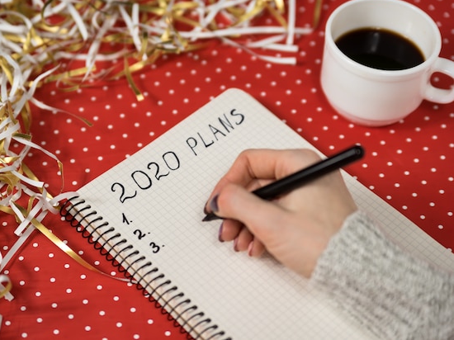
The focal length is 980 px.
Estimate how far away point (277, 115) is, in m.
0.836
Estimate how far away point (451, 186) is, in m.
0.789
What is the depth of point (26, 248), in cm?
76.6
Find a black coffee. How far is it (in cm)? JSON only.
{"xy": [380, 49], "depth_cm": 81.9}
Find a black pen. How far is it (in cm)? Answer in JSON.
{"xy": [304, 175], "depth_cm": 68.4}
